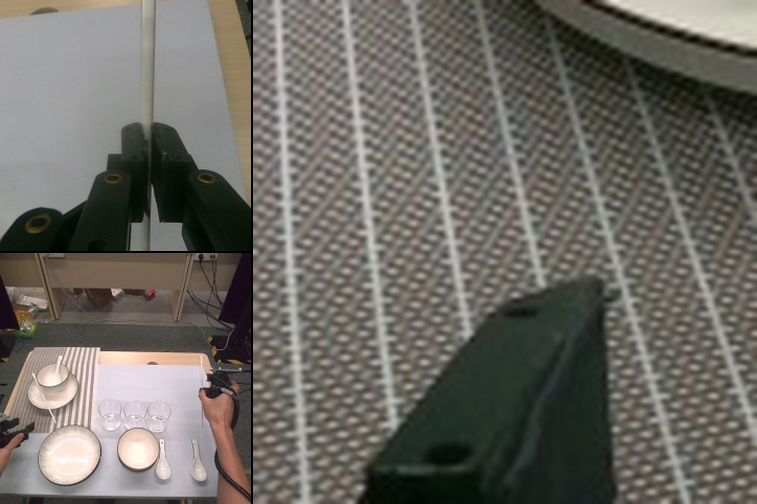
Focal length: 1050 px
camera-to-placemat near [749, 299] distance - 7 inches
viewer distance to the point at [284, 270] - 7 inches
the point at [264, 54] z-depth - 9 inches
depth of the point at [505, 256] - 7 inches
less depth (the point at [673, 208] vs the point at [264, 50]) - the point at [673, 208]
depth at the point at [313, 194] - 8 inches
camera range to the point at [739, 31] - 8 inches
